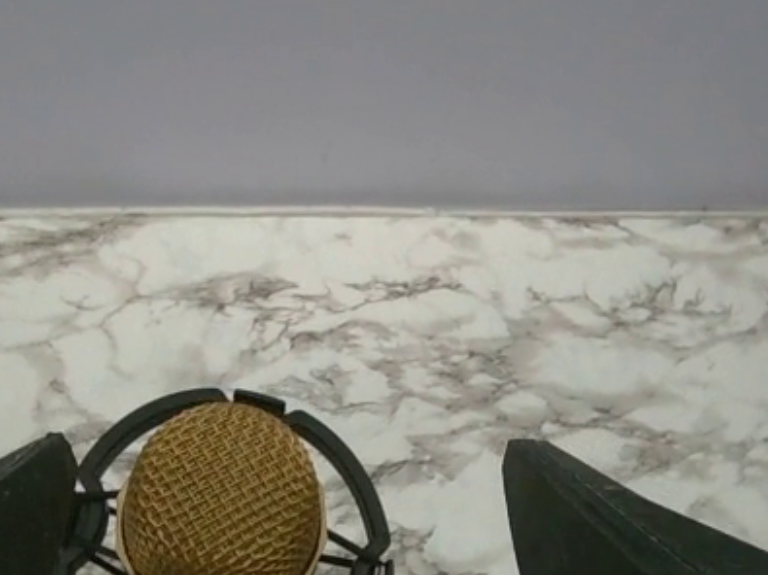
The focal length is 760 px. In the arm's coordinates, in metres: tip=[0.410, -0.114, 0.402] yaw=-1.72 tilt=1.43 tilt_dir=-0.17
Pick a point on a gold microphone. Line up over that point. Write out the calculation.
Gold microphone: at (224, 500)
Spot straight below the gripper: (281, 495)
Error right in the picture ≈ -0.012 m
Error up in the picture ≈ -0.002 m
Picture right, in the arm's axes = (cos(yaw), sin(yaw)) = (cos(-1.72), sin(-1.72)) = (-0.149, -0.989)
Picture up, in the arm's axes = (-sin(yaw), cos(yaw)) = (0.989, -0.149)
Move = error right × picture right + error up × picture up = -0.012 × (-0.149, -0.989) + (-0.002) × (0.989, -0.149) = (0.000, 0.012) m
Target = tip + move = (0.410, -0.114) + (0.000, 0.012) = (0.410, -0.102) m
Length of the move = √(0.000² + 0.012²) = 0.012 m
Already lined up (within 0.02 m)? 0.012 < 0.02, so yes
